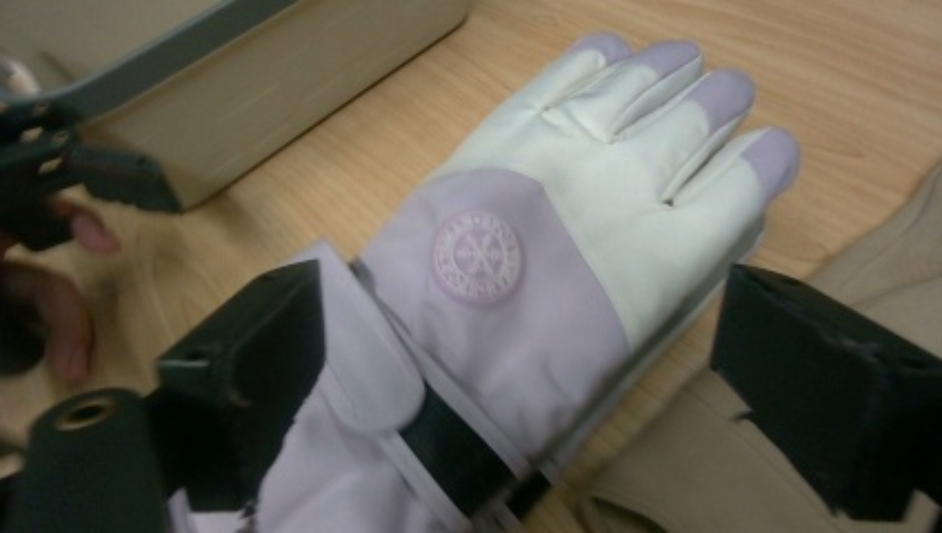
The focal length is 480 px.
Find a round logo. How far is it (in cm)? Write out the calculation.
Location: (476, 249)
Edge pixels: (432, 257), (520, 257)
Span in the image = 520 − 432 = 88 px
True span ≈ 2.7 cm
Distance from the camera = focal length × true span ÷ span in the image = 480 × 2.7 ÷ 88 = 14.7 cm
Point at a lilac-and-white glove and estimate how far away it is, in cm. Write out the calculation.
Location: (567, 238)
Edge pixels: (405, 205), (599, 399)
Span in the image = √((599 − 405)² + (399 − 205)²) = 274 px
True span ≈ 8.9 cm
Distance from the camera = focal length × true span ÷ span in the image = 480 × 8.9 ÷ 274 = 15.6 cm
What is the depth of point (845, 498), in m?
0.065
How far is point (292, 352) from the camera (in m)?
0.080
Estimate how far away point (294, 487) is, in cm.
14.0
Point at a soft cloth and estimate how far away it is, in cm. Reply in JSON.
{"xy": [700, 478], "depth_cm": 16.7}
